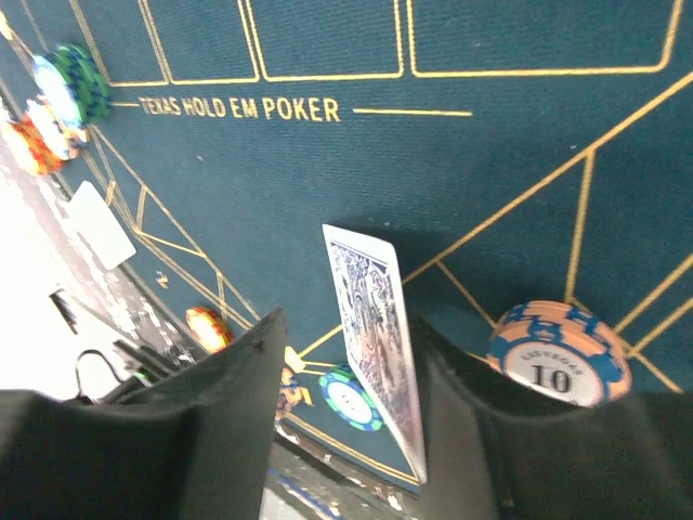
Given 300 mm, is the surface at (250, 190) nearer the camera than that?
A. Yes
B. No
A.
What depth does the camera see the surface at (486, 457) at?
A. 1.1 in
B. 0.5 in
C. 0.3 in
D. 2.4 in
D.
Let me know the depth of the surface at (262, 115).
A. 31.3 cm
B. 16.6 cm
B.
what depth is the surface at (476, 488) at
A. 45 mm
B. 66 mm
B.
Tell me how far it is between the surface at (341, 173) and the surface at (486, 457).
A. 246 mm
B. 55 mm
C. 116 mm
C.
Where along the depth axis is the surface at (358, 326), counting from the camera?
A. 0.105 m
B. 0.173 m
B.
